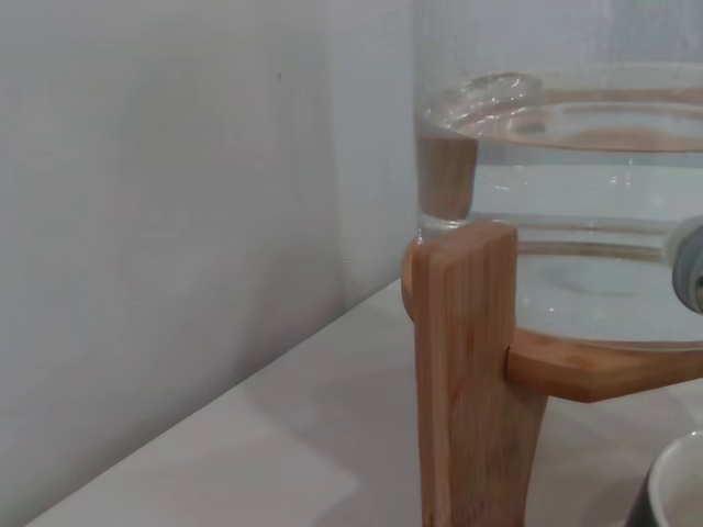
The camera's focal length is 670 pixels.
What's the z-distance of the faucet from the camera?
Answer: I'd say 19.7 centimetres.
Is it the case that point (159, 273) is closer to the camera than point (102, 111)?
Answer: no
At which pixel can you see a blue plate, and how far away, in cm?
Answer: This image doesn't seem to have a blue plate in it.
